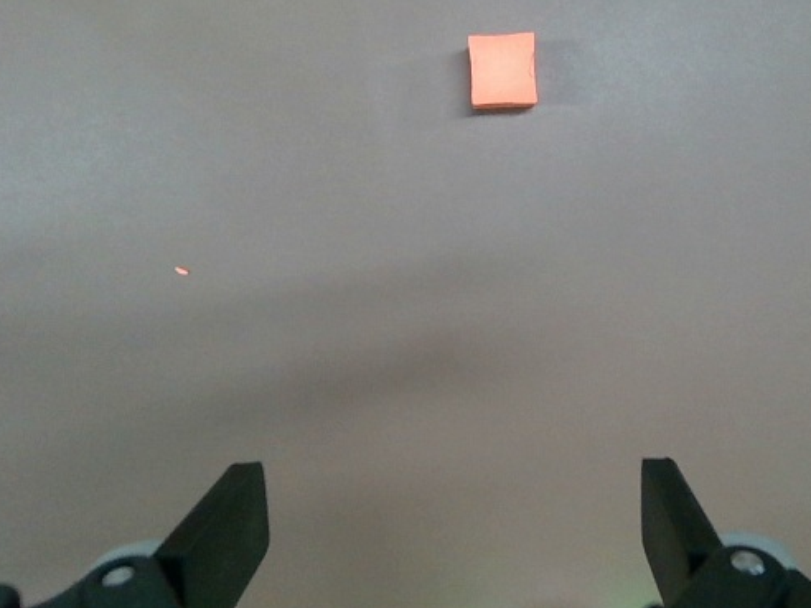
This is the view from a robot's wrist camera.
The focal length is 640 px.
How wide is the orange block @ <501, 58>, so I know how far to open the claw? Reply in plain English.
Side to side, the width of the orange block @ <501, 58> is about 5.7 centimeters.
